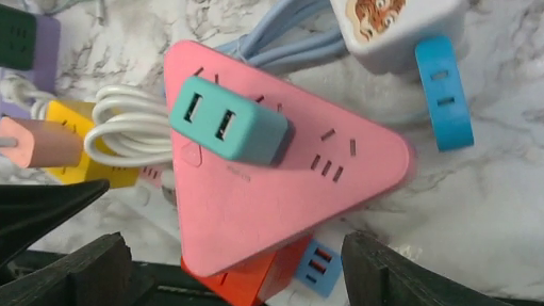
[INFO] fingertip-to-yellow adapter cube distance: 9.1 in
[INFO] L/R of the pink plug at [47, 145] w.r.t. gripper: left
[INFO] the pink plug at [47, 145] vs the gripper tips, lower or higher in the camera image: higher
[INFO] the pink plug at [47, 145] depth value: 11.6 in
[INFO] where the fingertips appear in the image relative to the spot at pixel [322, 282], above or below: above
